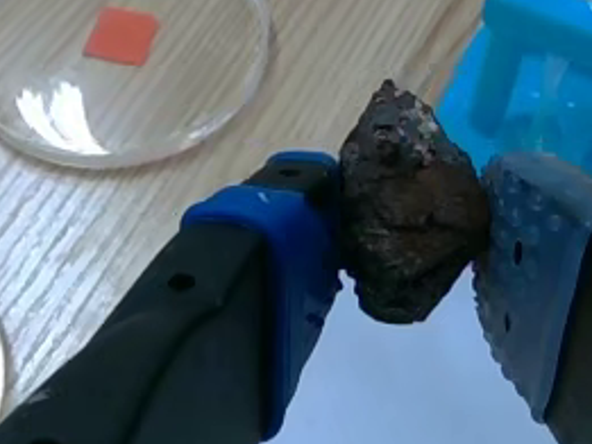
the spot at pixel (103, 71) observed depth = 26.1 cm
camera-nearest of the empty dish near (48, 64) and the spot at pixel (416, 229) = the spot at pixel (416, 229)
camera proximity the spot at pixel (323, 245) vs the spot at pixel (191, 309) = the spot at pixel (191, 309)
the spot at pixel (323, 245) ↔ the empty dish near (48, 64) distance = 15.8 cm
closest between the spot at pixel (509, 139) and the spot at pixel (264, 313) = the spot at pixel (264, 313)
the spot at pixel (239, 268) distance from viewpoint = 10.5 cm
